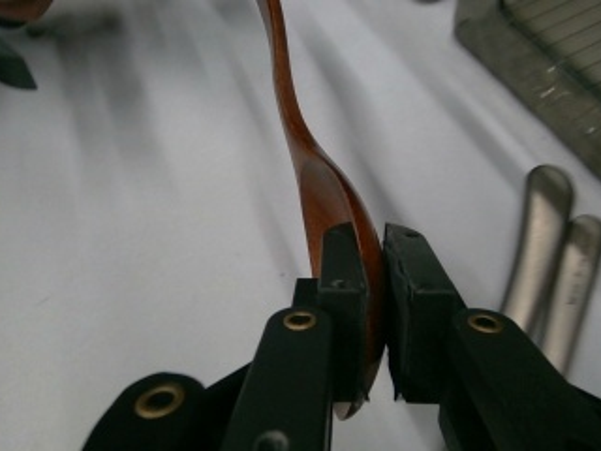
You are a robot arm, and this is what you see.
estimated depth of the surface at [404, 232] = 9.4 centimetres.
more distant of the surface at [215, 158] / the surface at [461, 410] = The surface at [215, 158].
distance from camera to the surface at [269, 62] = 22.9 centimetres.
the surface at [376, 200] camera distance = 17.3 centimetres.
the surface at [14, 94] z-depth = 26.5 centimetres.
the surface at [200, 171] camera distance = 20.2 centimetres.
